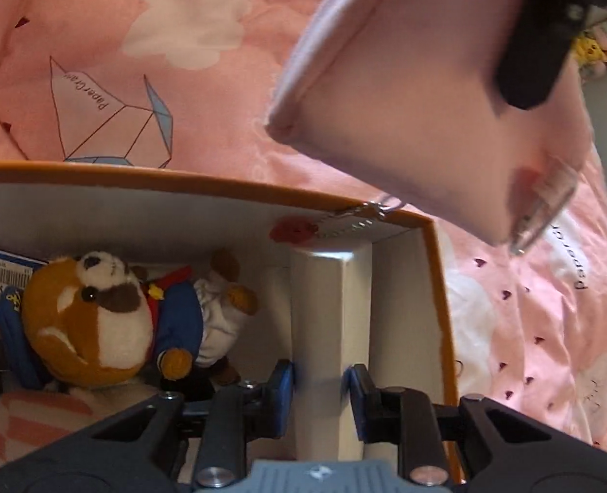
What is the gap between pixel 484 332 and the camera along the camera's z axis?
291mm

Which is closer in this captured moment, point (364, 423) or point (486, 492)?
point (486, 492)

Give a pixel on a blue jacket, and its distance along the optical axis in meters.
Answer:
(181, 318), 0.162 meters

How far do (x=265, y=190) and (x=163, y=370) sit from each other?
0.09 metres

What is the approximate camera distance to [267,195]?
142 millimetres

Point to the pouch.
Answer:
[426,94]

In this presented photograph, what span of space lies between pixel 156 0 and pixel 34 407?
27.5 centimetres

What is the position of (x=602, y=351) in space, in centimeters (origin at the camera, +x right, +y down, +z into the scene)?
(50.9, 16.6, 43.6)

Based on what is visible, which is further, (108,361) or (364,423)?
(108,361)

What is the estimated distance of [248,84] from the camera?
0.26 metres

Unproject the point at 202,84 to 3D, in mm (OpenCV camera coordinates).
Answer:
(-75, -122, 243)

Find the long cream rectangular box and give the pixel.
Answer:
[332, 328]

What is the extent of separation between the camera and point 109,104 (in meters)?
0.21

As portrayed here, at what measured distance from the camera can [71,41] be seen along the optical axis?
0.618 feet

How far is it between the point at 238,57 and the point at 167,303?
0.669 ft

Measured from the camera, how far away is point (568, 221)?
0.45 meters

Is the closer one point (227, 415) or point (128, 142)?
point (227, 415)

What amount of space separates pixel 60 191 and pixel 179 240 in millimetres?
71

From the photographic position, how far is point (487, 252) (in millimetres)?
312

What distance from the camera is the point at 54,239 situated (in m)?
0.14
